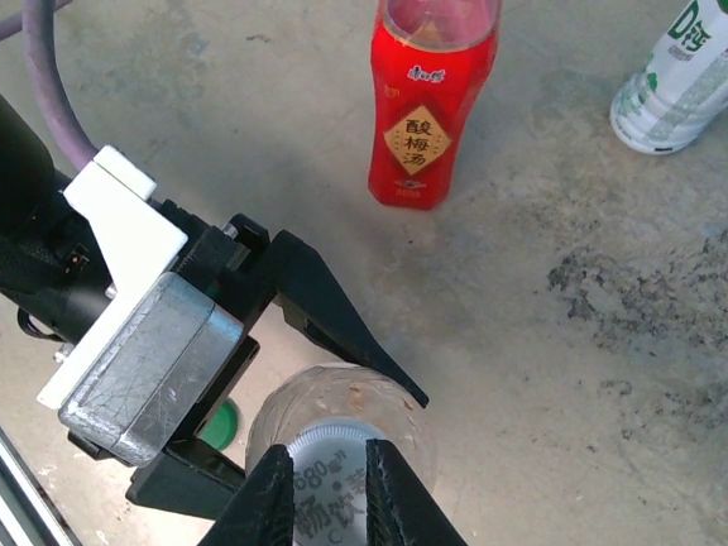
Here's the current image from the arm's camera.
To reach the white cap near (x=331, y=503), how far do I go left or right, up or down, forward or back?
0.0 centimeters right, 1.0 centimeters down and 0.0 centimeters forward to reach the white cap near (x=331, y=503).

